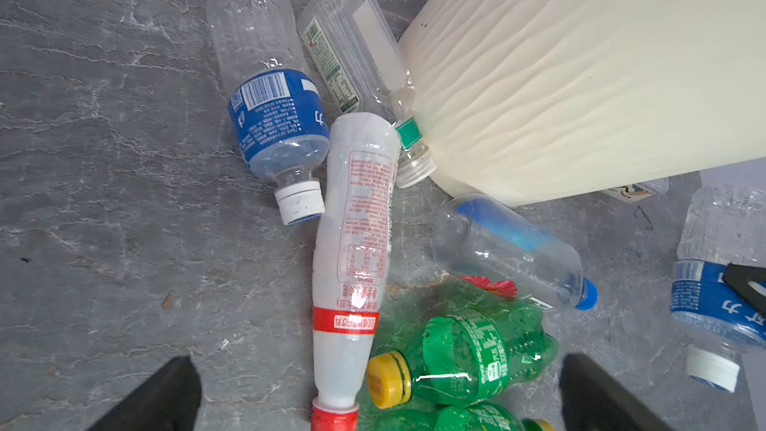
Suppose we store range-from-camera for the blue cap near (591, 294) and the blue-labelled bottle near (269, 86). Which gets the maximum of the two ranges, the blue cap near (591, 294) or the blue-labelled bottle near (269, 86)?
The blue cap.
To shift a zoomed-in viewing window from the blue cap near (591, 294) over to the yellow cap near (388, 378), would the window move left or right?
Left.
Which direction should the yellow cap near (388, 378) be nudged, left or right, to bring it sideways toward the blue cap near (591, 294) in the picture?
Right.
With pixel rows counted downward from the top edge, which has the larger row number, the yellow cap near (388, 378) or the blue cap near (591, 294)?
The yellow cap.
Is the sign of range_to(the blue-labelled bottle near (269, 86)) minus range_to(the blue cap near (591, 294)) positive or negative?
Negative.
